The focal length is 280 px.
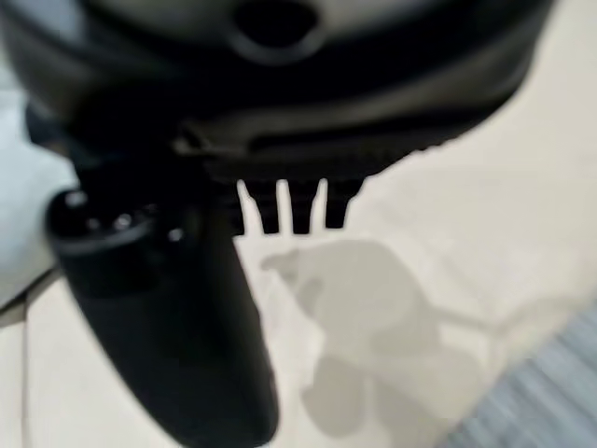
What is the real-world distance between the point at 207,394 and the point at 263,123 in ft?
0.219

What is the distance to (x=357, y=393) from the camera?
187 mm

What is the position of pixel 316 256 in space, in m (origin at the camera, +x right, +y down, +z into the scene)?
(0.016, 0.019, 0.231)

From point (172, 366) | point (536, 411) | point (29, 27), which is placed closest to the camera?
point (29, 27)

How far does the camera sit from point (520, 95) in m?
0.223

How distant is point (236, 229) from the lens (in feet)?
0.411

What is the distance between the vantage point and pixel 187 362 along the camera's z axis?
0.065m

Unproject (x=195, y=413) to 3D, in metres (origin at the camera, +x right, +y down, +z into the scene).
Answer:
(-0.027, 0.047, 0.074)

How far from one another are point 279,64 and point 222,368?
0.221 feet

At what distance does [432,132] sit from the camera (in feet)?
0.195

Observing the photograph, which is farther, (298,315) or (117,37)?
(298,315)

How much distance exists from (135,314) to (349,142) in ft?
0.186

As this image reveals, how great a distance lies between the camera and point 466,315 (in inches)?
7.27

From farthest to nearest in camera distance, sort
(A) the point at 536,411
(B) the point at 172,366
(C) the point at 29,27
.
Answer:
(A) the point at 536,411 → (B) the point at 172,366 → (C) the point at 29,27

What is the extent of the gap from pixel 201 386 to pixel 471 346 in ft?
0.596

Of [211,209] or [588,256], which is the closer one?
[211,209]

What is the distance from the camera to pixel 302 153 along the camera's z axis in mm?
64

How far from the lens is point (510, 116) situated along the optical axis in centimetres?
22.0

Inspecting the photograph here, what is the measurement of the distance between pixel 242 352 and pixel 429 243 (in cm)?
17.3

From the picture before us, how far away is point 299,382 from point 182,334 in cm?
16.3

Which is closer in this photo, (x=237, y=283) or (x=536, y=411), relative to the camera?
(x=237, y=283)

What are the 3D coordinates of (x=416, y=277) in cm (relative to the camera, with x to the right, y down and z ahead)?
(8.4, 3.1, 19.9)

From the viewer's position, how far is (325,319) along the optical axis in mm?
209
